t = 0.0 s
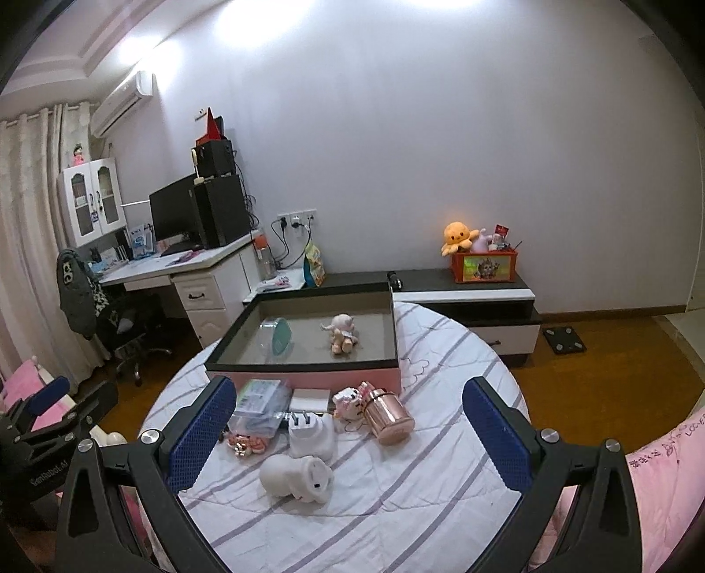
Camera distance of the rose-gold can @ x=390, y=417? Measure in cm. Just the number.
26.0
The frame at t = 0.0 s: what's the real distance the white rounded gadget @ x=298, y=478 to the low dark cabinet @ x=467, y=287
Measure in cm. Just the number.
119.5
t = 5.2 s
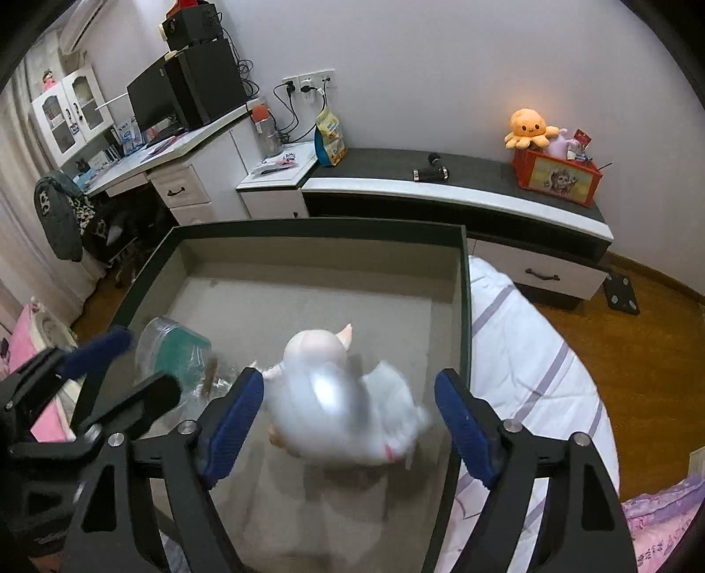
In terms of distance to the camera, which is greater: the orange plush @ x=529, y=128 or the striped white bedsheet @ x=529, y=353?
orange plush
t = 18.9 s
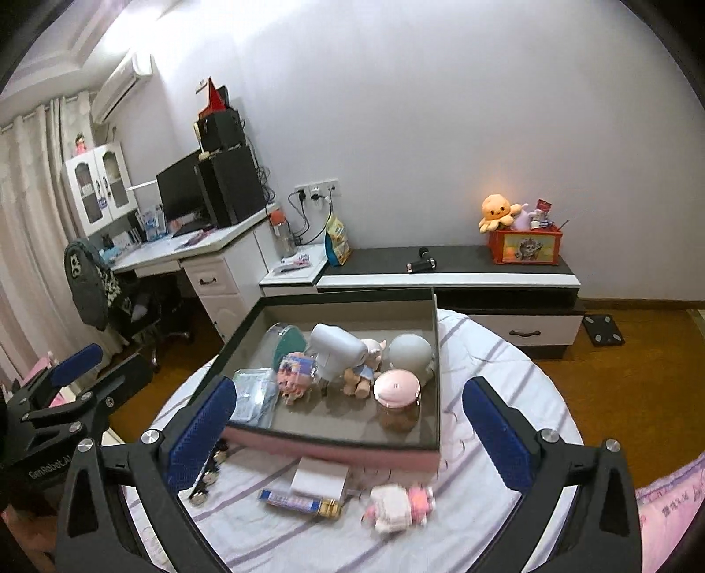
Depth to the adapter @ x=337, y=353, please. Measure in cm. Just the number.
27.2
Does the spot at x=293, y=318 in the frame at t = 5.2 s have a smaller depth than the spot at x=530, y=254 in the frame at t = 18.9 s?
Yes.
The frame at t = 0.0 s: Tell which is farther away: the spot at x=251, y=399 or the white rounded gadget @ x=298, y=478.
spot at x=251, y=399
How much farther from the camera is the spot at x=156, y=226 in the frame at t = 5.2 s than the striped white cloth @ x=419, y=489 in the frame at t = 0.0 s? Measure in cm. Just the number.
116.5
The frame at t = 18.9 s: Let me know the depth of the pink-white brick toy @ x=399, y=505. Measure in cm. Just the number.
17.2
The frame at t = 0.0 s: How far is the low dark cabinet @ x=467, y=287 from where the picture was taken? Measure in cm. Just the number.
120.4
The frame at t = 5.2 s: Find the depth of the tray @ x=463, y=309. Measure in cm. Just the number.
14.3
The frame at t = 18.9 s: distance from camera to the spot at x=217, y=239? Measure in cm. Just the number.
102.7
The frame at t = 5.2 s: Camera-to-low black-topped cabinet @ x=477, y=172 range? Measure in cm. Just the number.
83.7
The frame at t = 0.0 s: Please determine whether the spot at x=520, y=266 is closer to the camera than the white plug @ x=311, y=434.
No.
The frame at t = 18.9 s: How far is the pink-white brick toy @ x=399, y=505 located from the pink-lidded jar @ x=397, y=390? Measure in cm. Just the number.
10.6
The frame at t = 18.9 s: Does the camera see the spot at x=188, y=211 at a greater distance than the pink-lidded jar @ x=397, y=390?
Yes.
